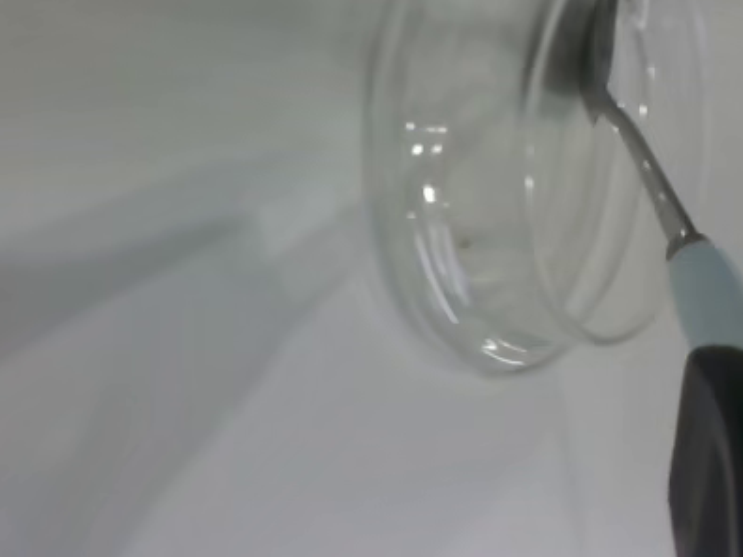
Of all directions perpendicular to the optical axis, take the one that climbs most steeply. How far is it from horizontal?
55 degrees
